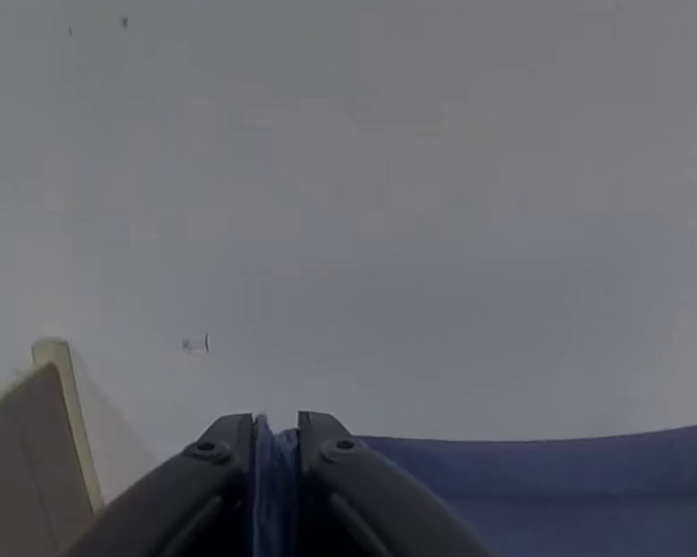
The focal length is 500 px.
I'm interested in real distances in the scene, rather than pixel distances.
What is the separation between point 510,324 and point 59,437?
78.6cm

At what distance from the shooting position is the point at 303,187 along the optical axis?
729mm

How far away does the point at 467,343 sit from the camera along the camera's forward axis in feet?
2.588

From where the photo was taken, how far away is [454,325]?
781 mm

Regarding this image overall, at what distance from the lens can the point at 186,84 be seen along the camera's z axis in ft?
2.261

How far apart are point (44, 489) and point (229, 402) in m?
0.361

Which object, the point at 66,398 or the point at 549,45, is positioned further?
the point at 66,398

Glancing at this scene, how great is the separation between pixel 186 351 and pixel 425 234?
0.435 metres

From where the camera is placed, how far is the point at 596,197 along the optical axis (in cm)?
71.5

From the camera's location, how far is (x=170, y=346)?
2.675 ft

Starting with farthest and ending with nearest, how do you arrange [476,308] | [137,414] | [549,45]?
[137,414] > [476,308] > [549,45]

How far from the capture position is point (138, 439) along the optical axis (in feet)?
2.877

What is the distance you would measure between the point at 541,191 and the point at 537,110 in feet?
0.388

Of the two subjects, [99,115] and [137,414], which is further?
[137,414]

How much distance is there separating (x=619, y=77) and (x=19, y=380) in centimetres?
105.7

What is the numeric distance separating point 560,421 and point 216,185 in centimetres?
69.9

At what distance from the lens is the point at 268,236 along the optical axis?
75.3 cm

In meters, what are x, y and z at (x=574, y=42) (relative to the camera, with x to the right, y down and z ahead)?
(0.346, -0.334, 0.650)

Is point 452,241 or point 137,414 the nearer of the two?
point 452,241

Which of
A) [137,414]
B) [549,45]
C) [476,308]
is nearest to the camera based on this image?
[549,45]

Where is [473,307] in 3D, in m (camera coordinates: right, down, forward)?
(0.193, 0.047, 0.772)

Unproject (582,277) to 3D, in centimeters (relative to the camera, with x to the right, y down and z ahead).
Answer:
(36.8, 0.6, 75.2)

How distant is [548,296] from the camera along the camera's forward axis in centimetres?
76.3
